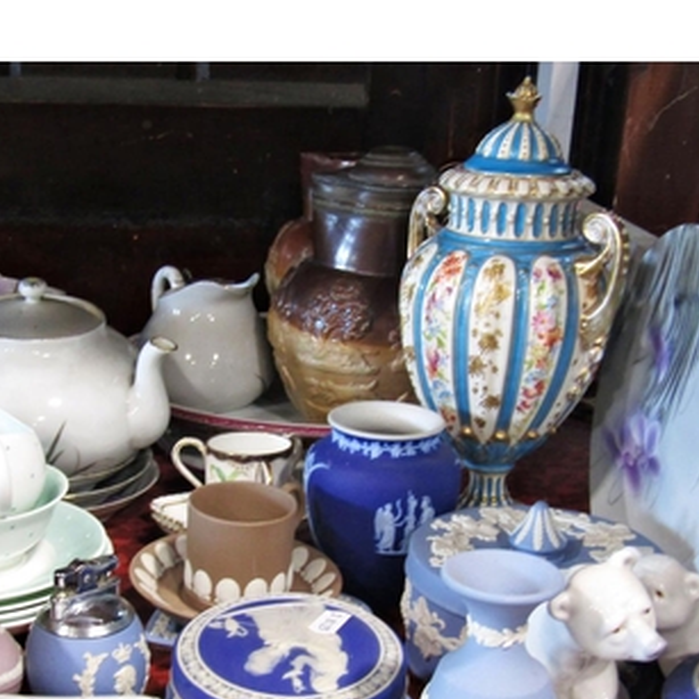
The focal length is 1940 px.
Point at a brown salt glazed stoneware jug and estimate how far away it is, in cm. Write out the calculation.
Pixel: (349, 288)
Opposite edges: (317, 420), (383, 146)
Size in the image = √((383 - 317)² + (420 - 146)²) = 282 px
True size ≈ 19.4 cm
Depth = focal length · true size / size in the image = 1940 · 19.4 / 282 = 133.5 cm
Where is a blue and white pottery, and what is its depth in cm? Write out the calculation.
Pixel: (508, 294)
Opposite edges: (486, 504), (531, 85)
Size in the image = √((531 - 486)² + (504 - 85)²) = 421 px
True size ≈ 26.3 cm
Depth = focal length · true size / size in the image = 1940 · 26.3 / 421 = 121.2 cm
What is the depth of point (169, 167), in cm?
154.2
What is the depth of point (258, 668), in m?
1.02
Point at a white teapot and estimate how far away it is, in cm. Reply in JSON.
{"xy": [39, 374], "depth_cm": 124.9}
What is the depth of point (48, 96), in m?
1.51
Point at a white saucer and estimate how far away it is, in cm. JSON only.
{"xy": [23, 574], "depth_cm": 114.6}
